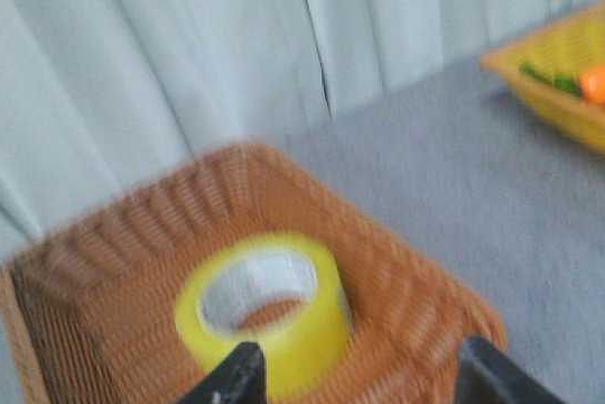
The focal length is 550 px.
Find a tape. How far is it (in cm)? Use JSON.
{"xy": [269, 268], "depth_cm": 39.4}
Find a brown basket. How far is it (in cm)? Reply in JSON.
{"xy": [102, 359], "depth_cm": 40.2}
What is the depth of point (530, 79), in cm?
52.7
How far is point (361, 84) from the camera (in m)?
0.634
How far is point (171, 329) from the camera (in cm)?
41.5
